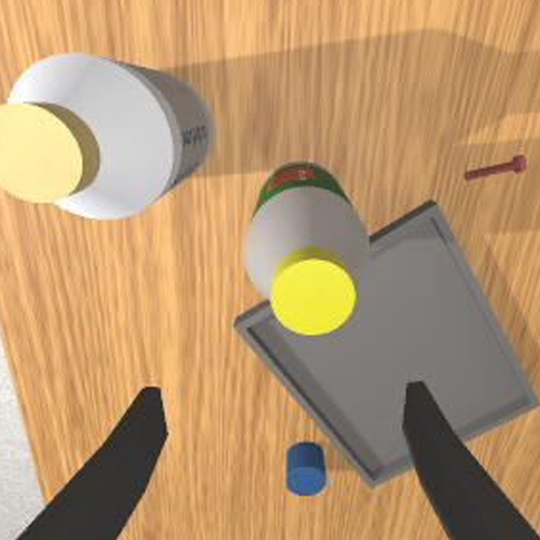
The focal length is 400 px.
What's the approach distance from the fingertips to the tray at (x=397, y=343), in metres? Just the number.
0.172
Lateral shift needed to align the end effector with the tray at (x=397, y=343), in metres? Just the number. Use signs: + is right.
+0.080
Sideways, where's the bottle at (x=311, y=228) compared to the fingertips, in metres? Just the number. Positive means right.
+0.009
how much sideways and how much vertical for the gripper to target the bottle at (x=96, y=138)
(Unit: metres) Just the number. Count right and up as positive.
(-0.064, +0.071)
0.11 metres forward along the gripper axis — would that still leave it short of the cylinder at (x=305, y=470)?
Yes.
